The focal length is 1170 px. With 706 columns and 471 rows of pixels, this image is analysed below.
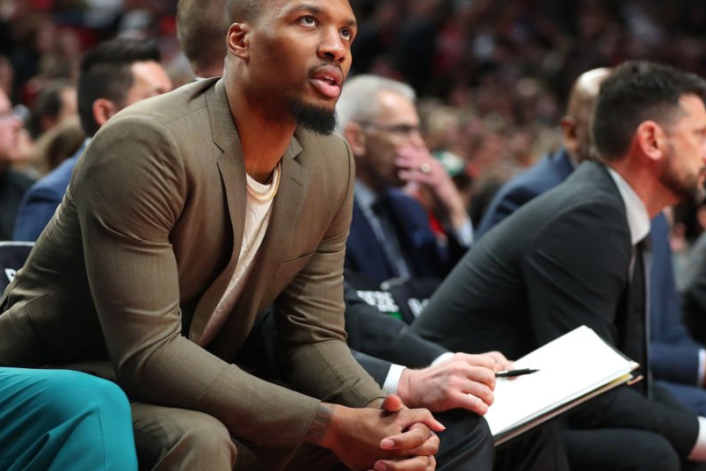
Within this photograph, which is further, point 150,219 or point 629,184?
point 629,184

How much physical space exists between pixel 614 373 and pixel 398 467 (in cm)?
62

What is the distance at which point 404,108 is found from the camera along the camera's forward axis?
14.6ft

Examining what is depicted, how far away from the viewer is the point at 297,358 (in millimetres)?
2338

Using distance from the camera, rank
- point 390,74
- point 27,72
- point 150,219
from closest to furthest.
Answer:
point 150,219
point 27,72
point 390,74

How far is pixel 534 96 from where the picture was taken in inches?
433

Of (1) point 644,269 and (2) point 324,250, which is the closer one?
(2) point 324,250

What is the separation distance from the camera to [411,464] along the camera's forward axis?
204cm

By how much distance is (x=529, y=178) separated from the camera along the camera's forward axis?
4.05 meters

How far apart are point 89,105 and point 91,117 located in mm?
39

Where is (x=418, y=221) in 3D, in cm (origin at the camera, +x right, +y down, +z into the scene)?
(24, -5, 437)

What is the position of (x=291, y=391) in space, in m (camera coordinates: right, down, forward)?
(-0.11, 0.28, 2.08)

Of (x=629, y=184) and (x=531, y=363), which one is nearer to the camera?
(x=531, y=363)

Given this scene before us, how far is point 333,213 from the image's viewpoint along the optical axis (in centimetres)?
234

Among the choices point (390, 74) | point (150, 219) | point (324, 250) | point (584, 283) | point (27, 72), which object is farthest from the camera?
point (390, 74)

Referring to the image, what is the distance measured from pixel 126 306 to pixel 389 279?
77.9 inches

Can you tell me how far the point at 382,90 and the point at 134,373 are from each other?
2.66 meters

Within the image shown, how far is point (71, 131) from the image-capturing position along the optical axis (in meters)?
4.42

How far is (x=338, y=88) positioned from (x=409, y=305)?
1.48m

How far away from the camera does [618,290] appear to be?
3028 mm

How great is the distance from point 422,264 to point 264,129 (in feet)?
7.19

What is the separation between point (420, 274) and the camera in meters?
4.35

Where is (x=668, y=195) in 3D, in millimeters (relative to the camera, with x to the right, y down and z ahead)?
(891, -113, 3320)
